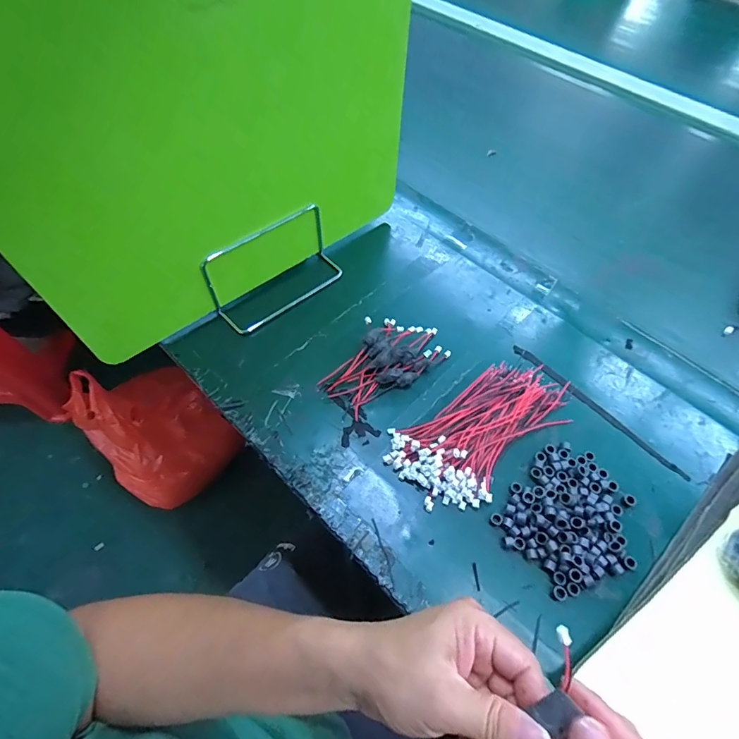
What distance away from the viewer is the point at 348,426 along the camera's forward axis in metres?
0.414

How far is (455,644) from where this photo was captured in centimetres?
24.0

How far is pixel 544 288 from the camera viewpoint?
51.6 centimetres

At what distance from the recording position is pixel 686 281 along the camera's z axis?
0.537m

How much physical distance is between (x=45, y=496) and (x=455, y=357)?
1090mm

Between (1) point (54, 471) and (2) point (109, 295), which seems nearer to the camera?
(2) point (109, 295)

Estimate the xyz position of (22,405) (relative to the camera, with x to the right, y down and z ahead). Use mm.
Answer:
(-877, 90, 1076)

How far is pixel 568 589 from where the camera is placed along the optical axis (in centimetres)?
33.8

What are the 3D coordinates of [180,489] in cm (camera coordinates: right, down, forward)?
(-43.7, 27.9, 98.5)

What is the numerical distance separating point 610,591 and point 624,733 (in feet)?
0.478

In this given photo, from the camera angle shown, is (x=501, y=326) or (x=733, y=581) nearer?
(x=733, y=581)

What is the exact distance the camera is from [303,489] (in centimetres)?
37.9

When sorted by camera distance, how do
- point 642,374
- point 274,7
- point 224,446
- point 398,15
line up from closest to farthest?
1. point 274,7
2. point 398,15
3. point 642,374
4. point 224,446

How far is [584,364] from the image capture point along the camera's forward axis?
0.459 meters

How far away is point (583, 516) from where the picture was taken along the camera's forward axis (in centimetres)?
36.3

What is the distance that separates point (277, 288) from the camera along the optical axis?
498 mm

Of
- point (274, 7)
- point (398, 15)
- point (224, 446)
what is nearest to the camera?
point (274, 7)

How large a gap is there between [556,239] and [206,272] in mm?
443

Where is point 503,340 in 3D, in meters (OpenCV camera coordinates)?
(0.150, -0.033, 0.476)

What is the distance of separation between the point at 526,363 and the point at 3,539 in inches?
47.11

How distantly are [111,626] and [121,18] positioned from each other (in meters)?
0.365

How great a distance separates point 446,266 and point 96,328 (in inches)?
15.03

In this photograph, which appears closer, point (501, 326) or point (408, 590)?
point (408, 590)
